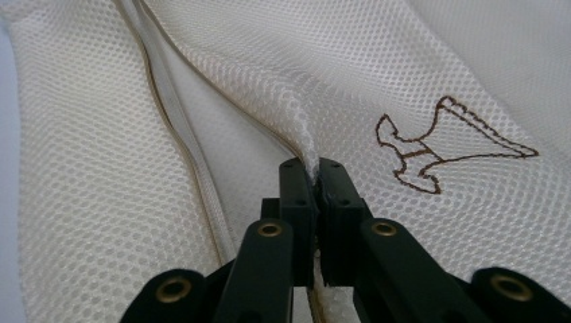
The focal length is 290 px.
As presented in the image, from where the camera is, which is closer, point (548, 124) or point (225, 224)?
point (225, 224)

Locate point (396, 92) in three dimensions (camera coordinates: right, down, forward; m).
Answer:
(0.080, -0.049, 0.208)

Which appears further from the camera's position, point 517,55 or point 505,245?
point 517,55

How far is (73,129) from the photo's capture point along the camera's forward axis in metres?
0.15

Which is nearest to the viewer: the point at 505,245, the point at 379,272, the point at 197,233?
the point at 379,272

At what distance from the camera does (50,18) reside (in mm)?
183

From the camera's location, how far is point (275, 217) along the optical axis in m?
0.09

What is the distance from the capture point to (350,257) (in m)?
0.08

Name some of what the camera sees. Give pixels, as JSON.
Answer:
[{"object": "mesh bag", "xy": [438, 66]}]

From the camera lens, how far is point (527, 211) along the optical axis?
0.16 meters

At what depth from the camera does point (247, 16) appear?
0.23 meters

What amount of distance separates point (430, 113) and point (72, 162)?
0.21 metres

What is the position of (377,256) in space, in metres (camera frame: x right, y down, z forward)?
(0.020, 0.020, 0.062)

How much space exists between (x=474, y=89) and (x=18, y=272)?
26.2cm

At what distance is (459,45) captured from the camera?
0.25 m

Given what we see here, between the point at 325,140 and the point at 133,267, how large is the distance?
4.42 inches

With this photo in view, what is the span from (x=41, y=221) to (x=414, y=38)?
24.2 centimetres

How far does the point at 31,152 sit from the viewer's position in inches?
5.45
